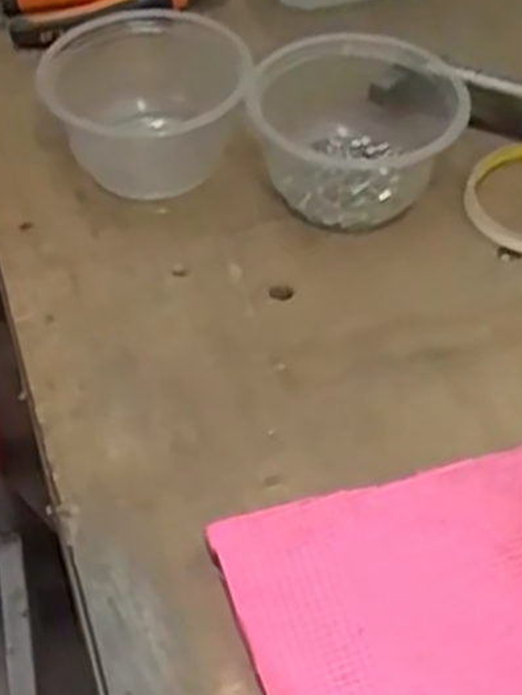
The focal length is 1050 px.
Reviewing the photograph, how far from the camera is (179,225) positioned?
585 millimetres

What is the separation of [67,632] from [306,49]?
73.1 centimetres

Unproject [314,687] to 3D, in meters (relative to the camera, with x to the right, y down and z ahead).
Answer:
(0.021, 0.131, 0.399)

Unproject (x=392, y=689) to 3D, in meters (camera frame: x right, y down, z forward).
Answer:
(0.050, 0.131, 0.401)

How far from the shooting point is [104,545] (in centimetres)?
45.5

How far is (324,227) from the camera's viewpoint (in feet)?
1.919

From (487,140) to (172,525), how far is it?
309mm

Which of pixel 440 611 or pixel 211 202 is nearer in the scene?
pixel 440 611

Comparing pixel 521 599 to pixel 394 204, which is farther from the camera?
pixel 394 204

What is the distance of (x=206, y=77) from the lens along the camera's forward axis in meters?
0.618

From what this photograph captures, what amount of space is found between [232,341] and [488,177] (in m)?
0.192

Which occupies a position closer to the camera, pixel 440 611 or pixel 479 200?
pixel 440 611

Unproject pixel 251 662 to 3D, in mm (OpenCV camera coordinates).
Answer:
(-4, 125, 410)

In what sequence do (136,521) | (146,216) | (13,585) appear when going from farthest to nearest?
(13,585), (146,216), (136,521)

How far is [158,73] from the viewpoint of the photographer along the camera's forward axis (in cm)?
61.9

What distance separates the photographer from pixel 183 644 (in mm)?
423

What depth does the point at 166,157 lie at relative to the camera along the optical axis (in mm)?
599

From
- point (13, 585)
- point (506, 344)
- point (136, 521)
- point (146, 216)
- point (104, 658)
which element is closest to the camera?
point (104, 658)

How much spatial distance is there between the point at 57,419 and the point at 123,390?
3.6 cm

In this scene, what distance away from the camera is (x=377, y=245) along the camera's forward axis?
579 millimetres

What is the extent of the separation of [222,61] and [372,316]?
17.9cm

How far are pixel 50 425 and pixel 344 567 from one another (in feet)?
0.510

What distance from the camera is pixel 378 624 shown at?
41.9 cm
